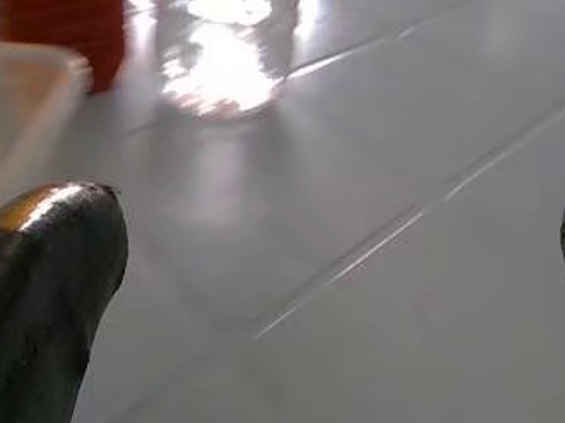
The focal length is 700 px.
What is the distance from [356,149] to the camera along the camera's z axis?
0.275 m

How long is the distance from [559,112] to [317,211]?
0.145m

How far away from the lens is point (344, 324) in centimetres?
19.1

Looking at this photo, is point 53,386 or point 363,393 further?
point 363,393

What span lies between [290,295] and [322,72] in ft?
0.536

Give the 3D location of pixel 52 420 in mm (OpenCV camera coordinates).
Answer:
(-25, 23, 78)

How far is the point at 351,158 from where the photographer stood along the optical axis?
0.269m

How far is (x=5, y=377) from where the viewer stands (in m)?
0.066

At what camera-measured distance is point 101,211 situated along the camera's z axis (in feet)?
0.309

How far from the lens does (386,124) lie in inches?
11.59

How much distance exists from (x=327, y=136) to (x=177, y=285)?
109mm

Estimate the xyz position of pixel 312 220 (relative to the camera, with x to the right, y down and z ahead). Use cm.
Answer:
(1.0, 0.3, 23.2)

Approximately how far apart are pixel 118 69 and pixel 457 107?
15.5 cm

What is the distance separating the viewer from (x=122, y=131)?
27.4cm

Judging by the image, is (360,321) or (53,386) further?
(360,321)

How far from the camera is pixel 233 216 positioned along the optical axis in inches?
9.09

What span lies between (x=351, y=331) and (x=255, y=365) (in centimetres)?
2.9

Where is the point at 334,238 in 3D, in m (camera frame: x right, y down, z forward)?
(0.017, 0.009, 0.224)

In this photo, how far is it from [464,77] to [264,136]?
12.3 cm

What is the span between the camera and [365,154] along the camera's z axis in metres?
0.271
